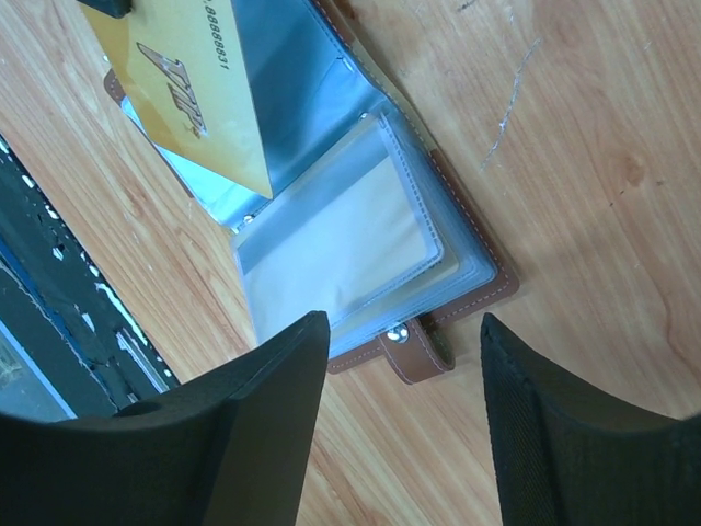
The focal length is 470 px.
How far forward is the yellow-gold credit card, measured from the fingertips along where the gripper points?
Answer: about 0.045 metres
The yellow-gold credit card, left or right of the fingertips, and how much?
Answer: left by 0.062 metres
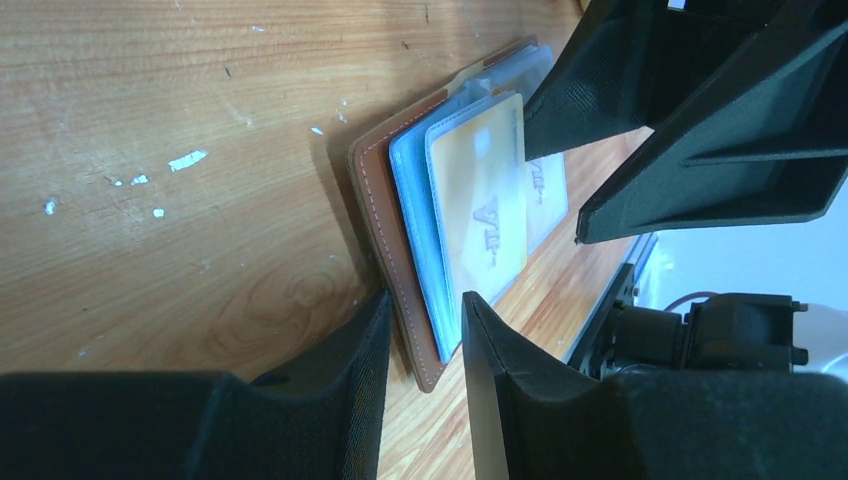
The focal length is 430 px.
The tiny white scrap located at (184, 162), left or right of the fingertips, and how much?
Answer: left by 0.055 metres
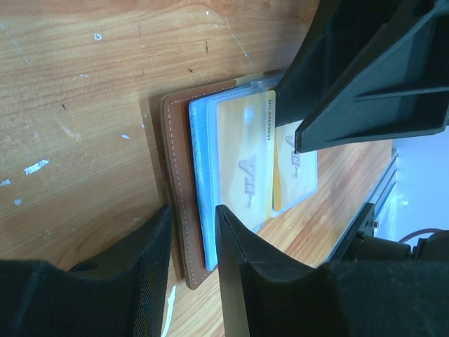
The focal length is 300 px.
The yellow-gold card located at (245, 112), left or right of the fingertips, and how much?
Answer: right by 0.030 metres
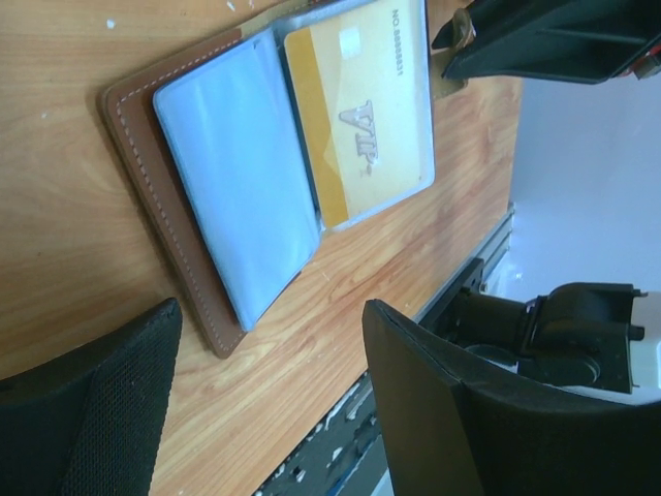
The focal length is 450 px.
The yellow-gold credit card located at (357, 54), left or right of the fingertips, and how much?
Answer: right by 0.033 metres
